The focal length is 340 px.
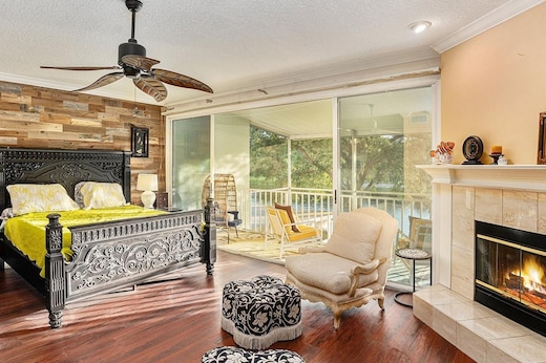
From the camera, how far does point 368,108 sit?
13.3 feet

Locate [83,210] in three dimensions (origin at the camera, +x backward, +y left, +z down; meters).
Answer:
(-4.61, 2.59, 0.39)

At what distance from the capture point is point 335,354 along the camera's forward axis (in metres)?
2.58

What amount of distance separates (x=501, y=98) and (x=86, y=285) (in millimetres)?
3928

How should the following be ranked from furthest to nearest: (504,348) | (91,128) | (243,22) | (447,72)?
(91,128) > (447,72) > (243,22) > (504,348)

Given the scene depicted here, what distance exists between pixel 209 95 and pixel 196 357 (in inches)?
163

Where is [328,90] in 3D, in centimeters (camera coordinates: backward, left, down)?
(-431, -69, -115)

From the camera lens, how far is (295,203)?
6686 mm

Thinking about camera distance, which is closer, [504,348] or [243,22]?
[504,348]

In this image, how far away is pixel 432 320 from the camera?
299 cm

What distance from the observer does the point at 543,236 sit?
2523 mm

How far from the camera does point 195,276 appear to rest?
427 cm

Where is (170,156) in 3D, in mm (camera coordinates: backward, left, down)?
(-6430, 1946, -475)

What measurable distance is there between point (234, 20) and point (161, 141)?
411cm

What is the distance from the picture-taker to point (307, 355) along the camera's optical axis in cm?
257

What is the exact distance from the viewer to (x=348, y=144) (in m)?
4.22

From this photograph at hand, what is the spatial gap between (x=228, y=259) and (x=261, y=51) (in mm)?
2999

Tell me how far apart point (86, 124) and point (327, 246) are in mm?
4203

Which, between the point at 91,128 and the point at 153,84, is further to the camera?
the point at 91,128

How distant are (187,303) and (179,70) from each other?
2755 mm

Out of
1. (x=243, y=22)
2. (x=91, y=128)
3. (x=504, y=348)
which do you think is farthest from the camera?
(x=91, y=128)

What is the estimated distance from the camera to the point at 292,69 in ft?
14.1

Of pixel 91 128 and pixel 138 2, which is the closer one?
pixel 138 2
